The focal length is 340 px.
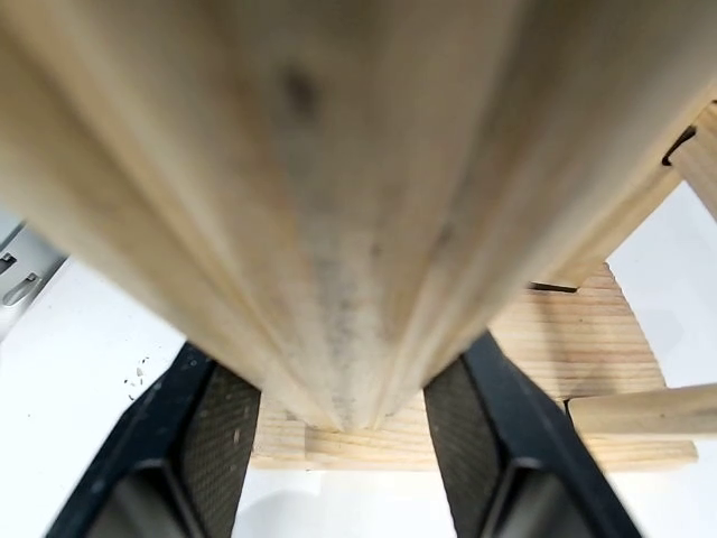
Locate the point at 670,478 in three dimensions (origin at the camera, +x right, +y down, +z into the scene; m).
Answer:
(0.164, 0.099, 0.173)

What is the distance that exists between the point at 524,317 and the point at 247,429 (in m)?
0.161

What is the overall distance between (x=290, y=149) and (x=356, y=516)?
0.174 meters

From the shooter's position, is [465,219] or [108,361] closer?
[465,219]

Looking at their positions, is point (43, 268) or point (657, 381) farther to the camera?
point (43, 268)

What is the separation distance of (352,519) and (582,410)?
0.118 meters

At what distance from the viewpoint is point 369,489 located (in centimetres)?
16.5

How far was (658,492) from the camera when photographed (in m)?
0.169

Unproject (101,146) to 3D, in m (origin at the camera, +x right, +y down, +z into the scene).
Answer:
(-0.028, -0.016, 0.037)

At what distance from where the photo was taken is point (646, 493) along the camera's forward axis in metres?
0.169

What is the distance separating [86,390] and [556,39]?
0.244m

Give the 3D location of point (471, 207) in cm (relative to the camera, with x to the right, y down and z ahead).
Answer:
(1.5, -1.0, 4.2)

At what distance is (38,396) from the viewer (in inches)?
7.44

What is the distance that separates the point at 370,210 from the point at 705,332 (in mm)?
288

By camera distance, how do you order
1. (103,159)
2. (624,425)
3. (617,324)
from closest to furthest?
(103,159)
(624,425)
(617,324)

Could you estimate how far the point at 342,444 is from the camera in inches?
5.67

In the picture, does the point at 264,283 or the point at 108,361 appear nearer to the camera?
the point at 264,283

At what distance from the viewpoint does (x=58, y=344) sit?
20.6 cm

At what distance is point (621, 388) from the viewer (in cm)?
16.8

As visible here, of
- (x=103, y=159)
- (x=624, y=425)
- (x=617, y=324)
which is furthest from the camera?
(x=617, y=324)

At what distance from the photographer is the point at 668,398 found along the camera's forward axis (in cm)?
11.9

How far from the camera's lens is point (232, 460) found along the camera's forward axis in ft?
0.240
